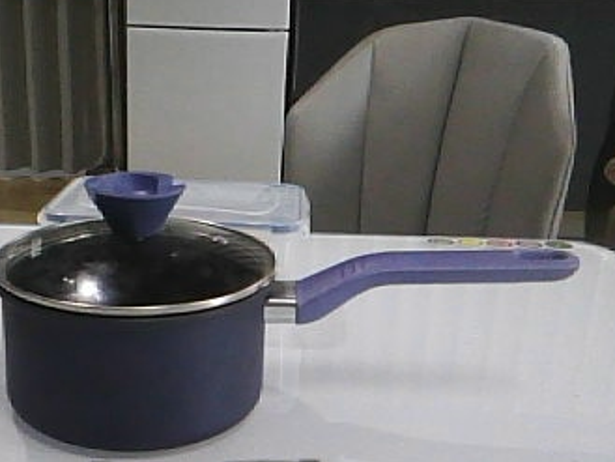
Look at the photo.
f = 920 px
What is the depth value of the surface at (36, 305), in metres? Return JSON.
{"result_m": 0.485}
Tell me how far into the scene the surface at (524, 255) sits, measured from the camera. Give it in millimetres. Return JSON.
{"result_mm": 565}
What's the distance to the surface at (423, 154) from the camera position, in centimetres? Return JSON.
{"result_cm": 166.2}
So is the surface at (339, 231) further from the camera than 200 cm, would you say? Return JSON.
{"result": false}
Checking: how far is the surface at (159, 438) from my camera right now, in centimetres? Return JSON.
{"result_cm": 50.9}
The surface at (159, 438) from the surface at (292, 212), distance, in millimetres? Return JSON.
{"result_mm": 271}
